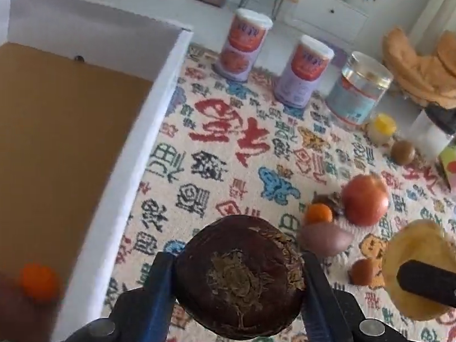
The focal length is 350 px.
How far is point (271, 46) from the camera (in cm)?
222.0
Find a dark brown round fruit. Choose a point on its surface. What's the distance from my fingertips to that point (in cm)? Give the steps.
Where the fingertips would meet: at (233, 263), depth ≈ 13.1 cm
Dark brown round fruit: at (240, 271), depth ≈ 10.6 cm
Ahead = object depth − fingertip depth = 10.6 − 13.1 = -2.5 cm
Right of the fingertips ≈ 0.2 cm
Down from the fingertips ≈ -0.4 cm
Total distance = √(ahead² + right² + down²) = √((-2.5)² + 0.2² + (-0.4)²) = 2.5 cm
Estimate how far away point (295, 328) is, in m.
0.309
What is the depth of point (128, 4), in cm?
200.5
